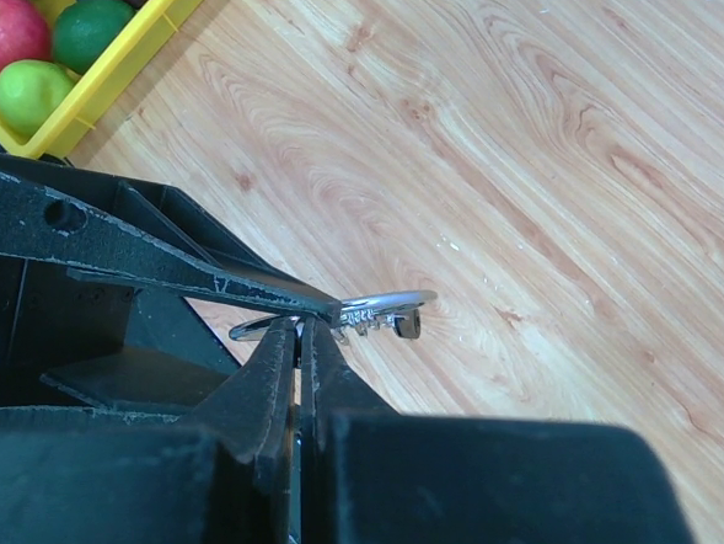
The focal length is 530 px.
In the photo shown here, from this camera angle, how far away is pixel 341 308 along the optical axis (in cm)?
16.1

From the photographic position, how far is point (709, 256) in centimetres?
45.8

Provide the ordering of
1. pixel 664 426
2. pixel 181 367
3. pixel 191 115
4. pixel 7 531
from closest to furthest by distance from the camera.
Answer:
pixel 7 531 → pixel 181 367 → pixel 664 426 → pixel 191 115

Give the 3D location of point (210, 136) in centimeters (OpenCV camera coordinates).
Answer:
(-14.5, -13.0, 48.8)

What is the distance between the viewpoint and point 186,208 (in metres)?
0.180

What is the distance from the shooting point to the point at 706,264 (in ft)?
1.502

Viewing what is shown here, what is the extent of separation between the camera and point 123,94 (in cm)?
49.5

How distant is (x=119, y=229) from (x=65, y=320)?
0.172ft

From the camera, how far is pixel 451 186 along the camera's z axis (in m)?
0.472

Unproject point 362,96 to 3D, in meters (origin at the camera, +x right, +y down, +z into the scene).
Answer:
(-0.001, -0.159, 0.481)

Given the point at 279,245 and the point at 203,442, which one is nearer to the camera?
the point at 203,442

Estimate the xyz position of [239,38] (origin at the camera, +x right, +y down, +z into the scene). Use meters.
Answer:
(-0.118, -0.224, 0.491)

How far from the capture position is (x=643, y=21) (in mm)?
470

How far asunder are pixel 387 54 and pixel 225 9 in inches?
6.51

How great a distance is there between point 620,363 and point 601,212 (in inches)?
4.91

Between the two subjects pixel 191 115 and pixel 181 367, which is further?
pixel 191 115

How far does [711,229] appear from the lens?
45.9 cm

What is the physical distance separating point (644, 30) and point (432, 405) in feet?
1.193

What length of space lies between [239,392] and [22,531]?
60mm

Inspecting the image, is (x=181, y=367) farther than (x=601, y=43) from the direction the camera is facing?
No

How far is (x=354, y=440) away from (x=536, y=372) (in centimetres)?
45.5

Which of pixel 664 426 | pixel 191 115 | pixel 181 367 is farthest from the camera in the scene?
pixel 191 115

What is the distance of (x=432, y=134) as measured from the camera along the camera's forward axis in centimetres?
47.6
